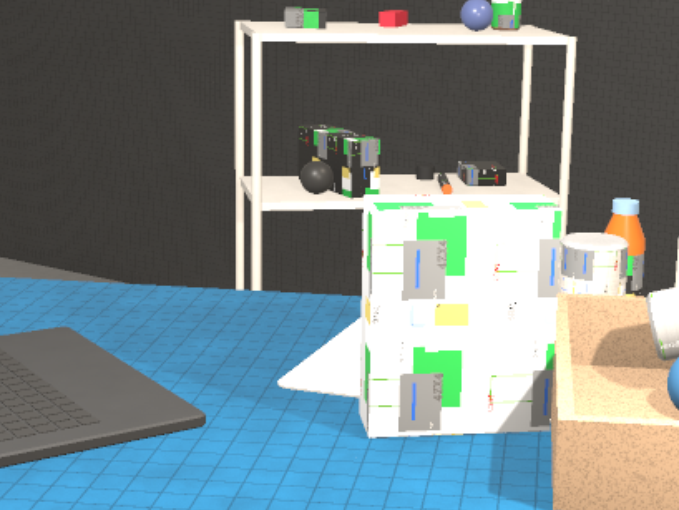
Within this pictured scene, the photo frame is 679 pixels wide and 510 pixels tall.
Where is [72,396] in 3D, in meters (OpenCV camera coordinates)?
(-0.242, 0.129, 1.319)

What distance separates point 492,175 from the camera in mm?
2544

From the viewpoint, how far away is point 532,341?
1.242 metres

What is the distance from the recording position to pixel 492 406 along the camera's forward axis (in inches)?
49.30

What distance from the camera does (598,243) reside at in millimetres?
1510

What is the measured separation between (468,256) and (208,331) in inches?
17.22

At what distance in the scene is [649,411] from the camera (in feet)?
4.297

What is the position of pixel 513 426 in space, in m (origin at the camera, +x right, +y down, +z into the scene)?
(0.155, 0.153, 1.259)

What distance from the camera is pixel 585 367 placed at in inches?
56.49

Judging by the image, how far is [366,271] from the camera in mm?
1247

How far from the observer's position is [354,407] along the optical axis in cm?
132.9

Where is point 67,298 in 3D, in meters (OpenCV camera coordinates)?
(-0.316, 0.050, 1.689)

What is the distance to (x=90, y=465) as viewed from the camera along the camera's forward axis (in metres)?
1.188
